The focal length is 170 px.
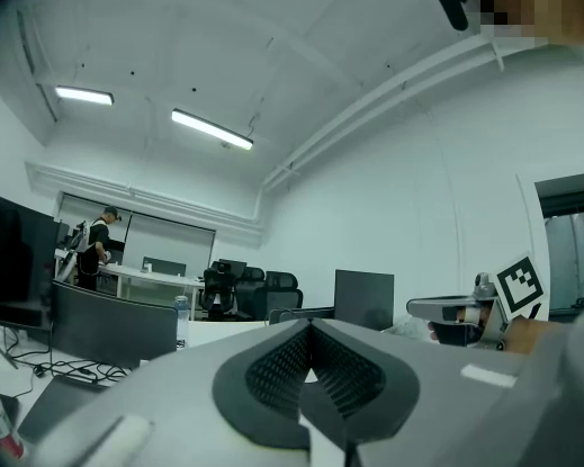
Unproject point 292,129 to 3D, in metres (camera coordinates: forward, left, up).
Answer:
(2.594, 0.024, 1.738)

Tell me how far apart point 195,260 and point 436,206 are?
13.027 ft

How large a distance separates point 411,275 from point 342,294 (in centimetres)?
82.4

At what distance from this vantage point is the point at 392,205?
1.413 metres

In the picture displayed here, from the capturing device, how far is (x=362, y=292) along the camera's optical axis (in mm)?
809

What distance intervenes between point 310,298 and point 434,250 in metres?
1.554

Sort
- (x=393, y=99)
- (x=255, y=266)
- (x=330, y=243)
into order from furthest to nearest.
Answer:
(x=255, y=266) → (x=330, y=243) → (x=393, y=99)

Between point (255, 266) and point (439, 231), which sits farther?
point (255, 266)

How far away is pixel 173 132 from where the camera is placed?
2.651 metres

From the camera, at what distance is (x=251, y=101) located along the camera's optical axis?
213.6 centimetres

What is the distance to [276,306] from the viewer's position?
145.4 centimetres

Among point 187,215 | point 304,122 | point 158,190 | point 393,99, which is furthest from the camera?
point 187,215

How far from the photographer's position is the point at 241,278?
2.066 metres

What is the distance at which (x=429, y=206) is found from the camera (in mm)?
1110

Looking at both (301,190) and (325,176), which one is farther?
(301,190)

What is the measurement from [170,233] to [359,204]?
3.553m

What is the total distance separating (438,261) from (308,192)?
2.087m

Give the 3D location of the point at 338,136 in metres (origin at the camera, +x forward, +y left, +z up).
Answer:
(1.883, -0.553, 1.206)

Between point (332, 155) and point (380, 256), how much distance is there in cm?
171.2

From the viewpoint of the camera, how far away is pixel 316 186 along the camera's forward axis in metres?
2.558

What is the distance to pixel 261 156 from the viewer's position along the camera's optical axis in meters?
3.316

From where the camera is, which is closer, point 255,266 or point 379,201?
point 379,201

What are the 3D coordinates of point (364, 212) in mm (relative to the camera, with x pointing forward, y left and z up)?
(1686, -759, 230)
